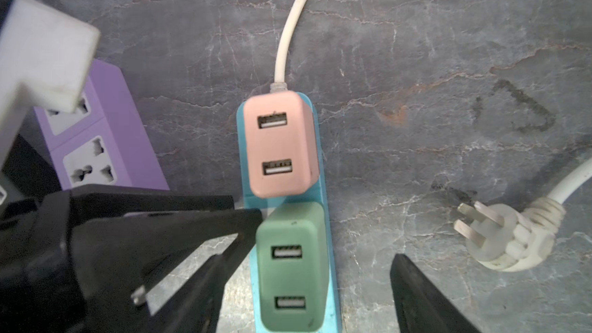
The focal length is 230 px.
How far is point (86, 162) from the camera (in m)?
0.16
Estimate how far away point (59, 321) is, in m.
0.07
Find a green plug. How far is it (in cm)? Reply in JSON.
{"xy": [292, 269], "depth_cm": 8.9}
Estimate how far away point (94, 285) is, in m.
0.07
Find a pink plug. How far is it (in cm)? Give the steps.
Location: (277, 145)
Endpoints: (274, 92), (286, 195)
Apparent span = sqrt((286 - 274)^2 + (195 - 92)^2) = 104 px
Real span ≈ 4.0 cm
Depth = focal length * real span / apparent span = 230 * 4.0 / 104 = 8.8 cm
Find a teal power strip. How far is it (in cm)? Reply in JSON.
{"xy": [321, 194], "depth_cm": 13.5}
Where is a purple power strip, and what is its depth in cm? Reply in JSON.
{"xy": [97, 138], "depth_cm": 15.7}
